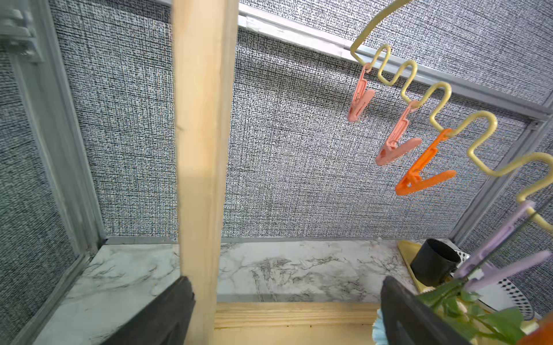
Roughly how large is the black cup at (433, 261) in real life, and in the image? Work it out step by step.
Real size ≈ 11.9 cm
Opposite edges: (419, 280), (447, 245)
Size in the image = sqrt((447 - 419)^2 + (280 - 245)^2) = 45 px
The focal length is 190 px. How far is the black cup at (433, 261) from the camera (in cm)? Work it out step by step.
Depth = focal length * real size / size in the image = 190 * 11.9 / 45 = 50.2 cm
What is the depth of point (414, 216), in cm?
68.1
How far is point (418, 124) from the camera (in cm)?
52.7
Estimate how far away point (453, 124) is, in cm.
54.9
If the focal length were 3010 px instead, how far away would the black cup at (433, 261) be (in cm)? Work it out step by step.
Depth = focal length * real size / size in the image = 3010 * 11.9 / 45 = 796.0 cm
